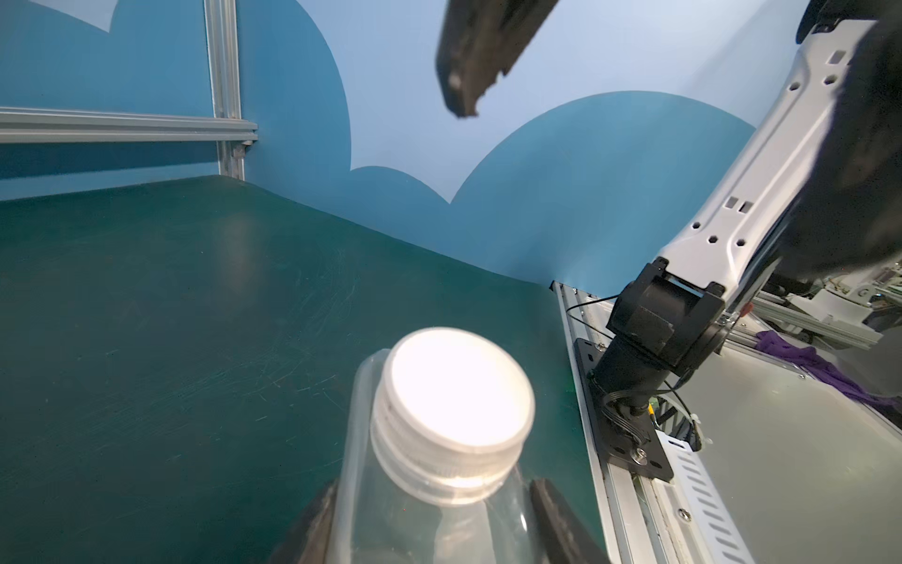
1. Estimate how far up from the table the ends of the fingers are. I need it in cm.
The tips are 12.2 cm up.
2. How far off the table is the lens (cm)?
The camera is at 21.1 cm.
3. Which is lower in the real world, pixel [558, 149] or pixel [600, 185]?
Pixel [600, 185] is lower.
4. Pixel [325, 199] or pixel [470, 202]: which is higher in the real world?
Pixel [470, 202] is higher.
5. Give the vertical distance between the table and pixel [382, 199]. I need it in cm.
It's 3.8 cm up.
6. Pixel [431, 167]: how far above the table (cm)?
It's 11.6 cm up.
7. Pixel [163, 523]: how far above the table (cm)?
It's 0.0 cm up.
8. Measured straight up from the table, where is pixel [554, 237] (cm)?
It's 7.6 cm up.
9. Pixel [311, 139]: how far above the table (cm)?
Its height is 9.5 cm.
